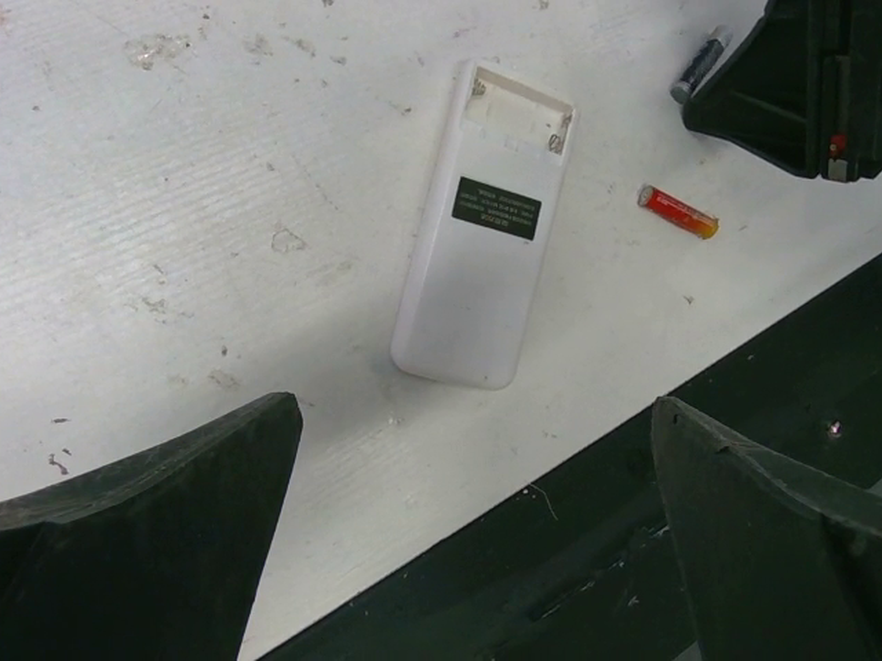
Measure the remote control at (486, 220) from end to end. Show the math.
True span: about 13.3 cm
Endpoints: (447, 383), (520, 81)
Apparent span = sqrt((520 - 447)^2 + (383 - 81)^2) = 311 px
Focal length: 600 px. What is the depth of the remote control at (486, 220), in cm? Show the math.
Distance from the camera = focal length * true span / apparent span = 600 * 13.3 / 311 = 25.7 cm
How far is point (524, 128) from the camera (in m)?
0.26
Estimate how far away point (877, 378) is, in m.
0.36
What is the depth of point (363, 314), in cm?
24.8
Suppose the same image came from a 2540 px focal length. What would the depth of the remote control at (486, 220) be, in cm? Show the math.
Distance from the camera = focal length * true span / apparent span = 2540 * 13.3 / 311 = 108.6 cm
